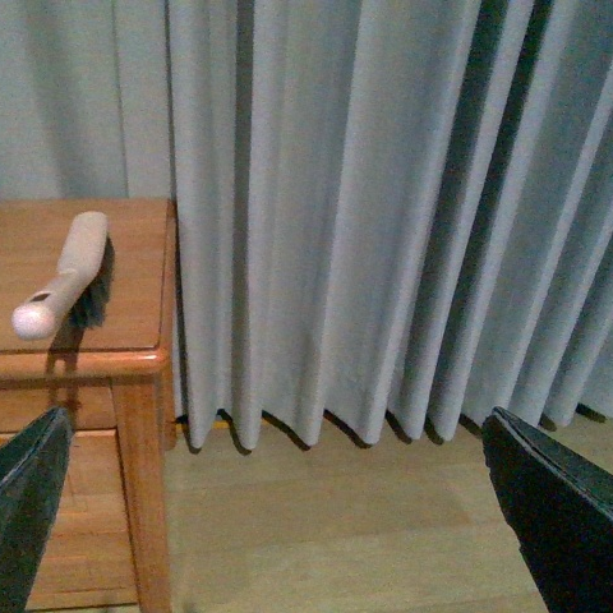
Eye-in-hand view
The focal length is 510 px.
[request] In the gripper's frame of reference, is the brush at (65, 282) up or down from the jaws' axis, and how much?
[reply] down by 11.2 centimetres
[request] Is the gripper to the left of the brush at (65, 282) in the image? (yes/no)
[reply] no
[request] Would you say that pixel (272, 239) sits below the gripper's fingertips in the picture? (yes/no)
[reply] no
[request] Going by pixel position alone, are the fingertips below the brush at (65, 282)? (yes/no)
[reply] yes
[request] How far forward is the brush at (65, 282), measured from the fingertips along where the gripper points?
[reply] 28.6 centimetres
